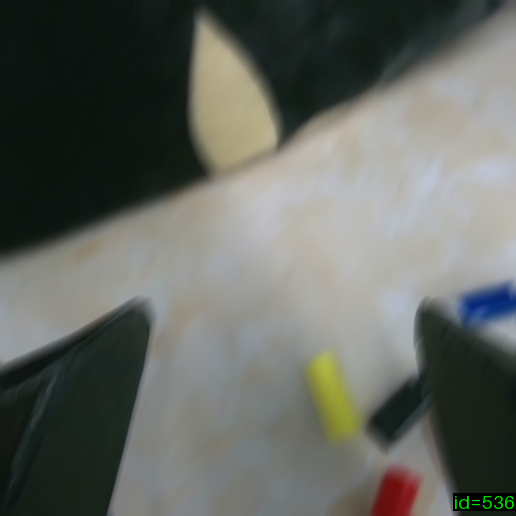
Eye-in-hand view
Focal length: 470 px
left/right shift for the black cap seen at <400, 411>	Right: 4.4cm
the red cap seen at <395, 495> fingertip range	7.6cm
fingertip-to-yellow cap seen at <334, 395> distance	4.7cm
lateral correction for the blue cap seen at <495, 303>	Right: 8.6cm
